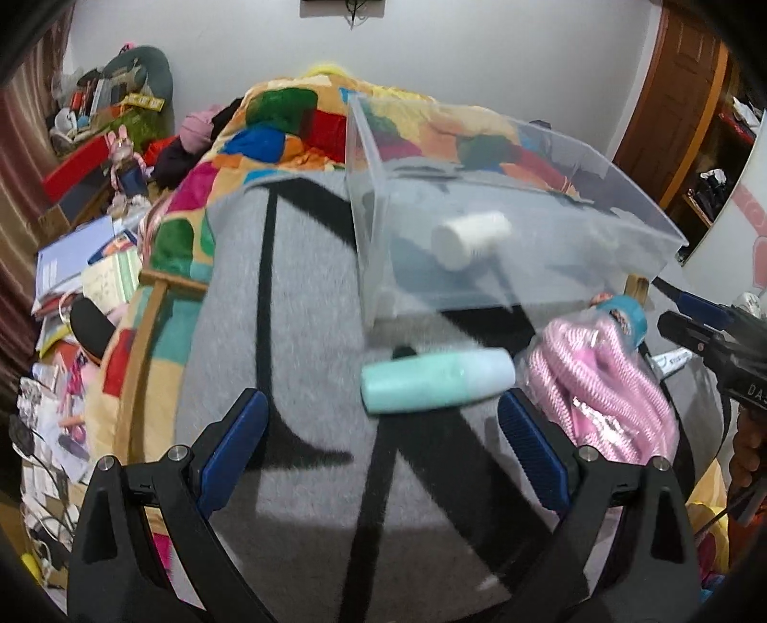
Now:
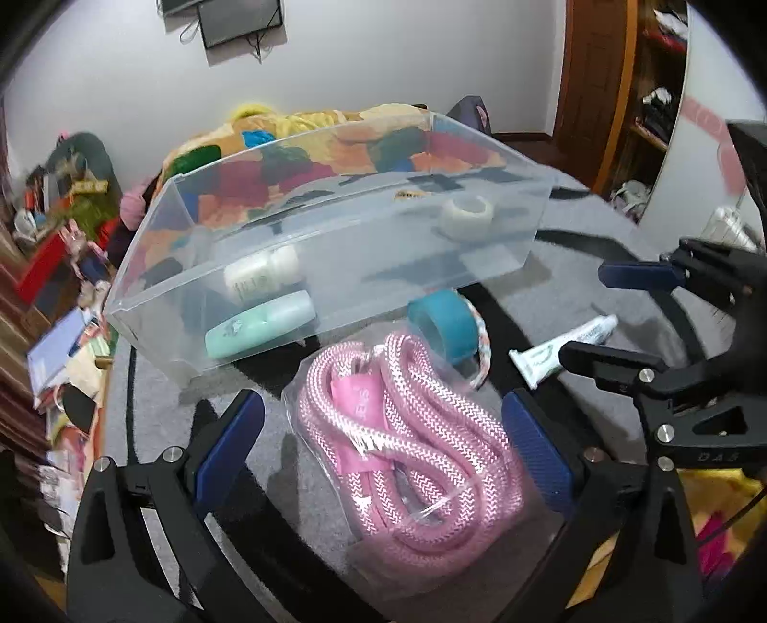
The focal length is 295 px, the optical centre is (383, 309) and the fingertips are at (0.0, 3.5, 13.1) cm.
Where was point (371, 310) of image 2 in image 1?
[554, 295]
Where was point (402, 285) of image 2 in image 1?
[573, 282]
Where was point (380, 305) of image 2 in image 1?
[560, 293]
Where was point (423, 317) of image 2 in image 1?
[618, 312]
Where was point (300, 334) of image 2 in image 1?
[506, 300]
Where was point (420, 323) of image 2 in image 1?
[612, 316]
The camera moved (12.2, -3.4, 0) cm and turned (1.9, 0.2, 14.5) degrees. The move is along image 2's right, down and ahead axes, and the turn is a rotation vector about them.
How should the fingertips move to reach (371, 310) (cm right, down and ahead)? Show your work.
Match in image 1: (554, 295)
Lens distortion: too large to triangulate
Depth by eye ~ 17.2 cm
Right of the camera = (x - centre x) * depth / focal length = (371 - 383) * 17.2 / 295 = -0.7 cm
Down from the camera = (y - centre y) * depth / focal length = (310 - 309) * 17.2 / 295 = 0.1 cm
Offset = (right, down, depth) - fingertips = (-0.7, 0.1, 17.2) - (0.0, 3.5, 13.1) = (-0.7, -3.4, 4.1) cm
Between the fingers? no
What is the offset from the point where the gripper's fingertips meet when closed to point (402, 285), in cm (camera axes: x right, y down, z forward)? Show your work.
Match in image 1: (573, 282)
Lens distortion: too large to triangulate
Depth by eye ~ 16.5 cm
Right of the camera = (x - centre x) * depth / focal length = (402 - 383) * 16.5 / 295 = 1.1 cm
Down from the camera = (y - centre y) * depth / focal length = (285 - 309) * 16.5 / 295 = -1.3 cm
Offset = (right, down, depth) - fingertips = (1.1, -1.3, 16.5) - (0.0, 3.5, 13.1) = (1.1, -4.8, 3.4) cm
Between the fingers? no
